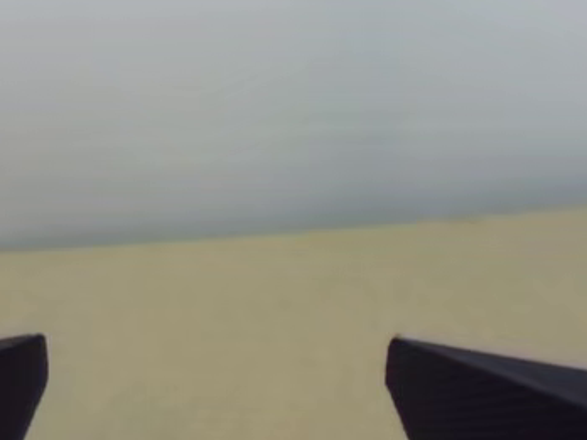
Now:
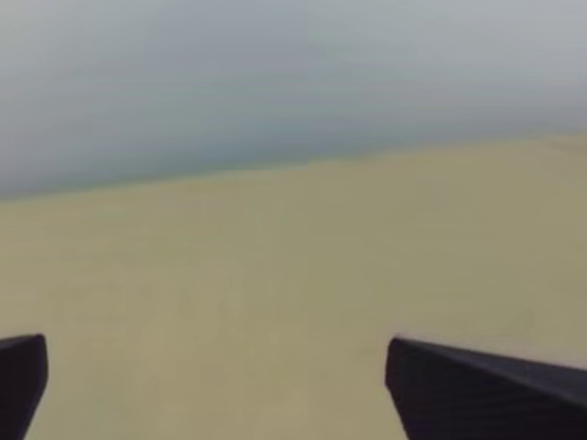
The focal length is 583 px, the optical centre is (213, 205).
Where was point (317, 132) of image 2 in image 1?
[425, 191]
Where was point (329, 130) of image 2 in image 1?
[437, 190]
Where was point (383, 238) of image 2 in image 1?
[491, 298]
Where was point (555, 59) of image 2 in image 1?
out of view
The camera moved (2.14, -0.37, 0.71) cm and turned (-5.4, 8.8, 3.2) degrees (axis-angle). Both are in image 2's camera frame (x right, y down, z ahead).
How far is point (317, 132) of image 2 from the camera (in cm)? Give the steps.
In image 1: (425, 191)
Lens distortion: too large to triangulate
Depth ≈ 66.2 cm
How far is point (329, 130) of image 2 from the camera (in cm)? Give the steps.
In image 1: (437, 190)
Lens distortion: too large to triangulate
Depth ≈ 66.6 cm
